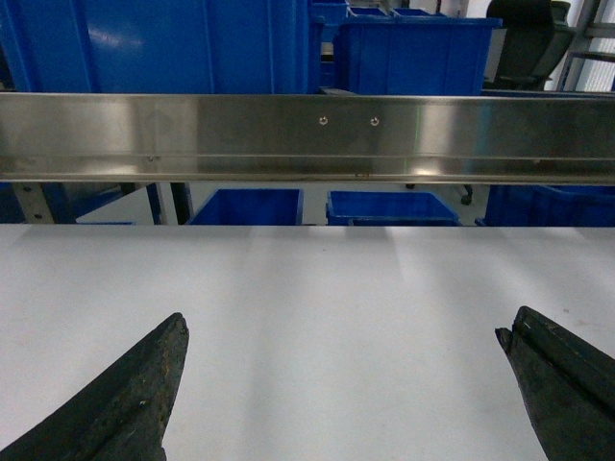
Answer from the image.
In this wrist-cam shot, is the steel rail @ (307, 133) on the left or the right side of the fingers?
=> That's left.
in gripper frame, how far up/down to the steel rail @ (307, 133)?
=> It's 4.7 cm down.
